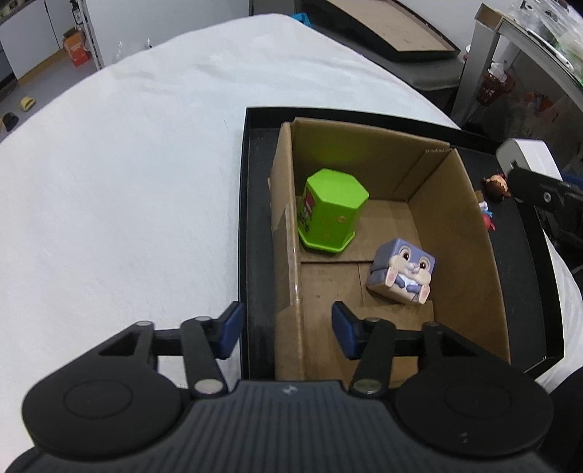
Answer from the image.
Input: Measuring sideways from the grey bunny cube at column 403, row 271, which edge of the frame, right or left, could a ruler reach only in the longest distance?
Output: left
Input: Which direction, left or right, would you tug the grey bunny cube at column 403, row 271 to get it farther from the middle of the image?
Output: right
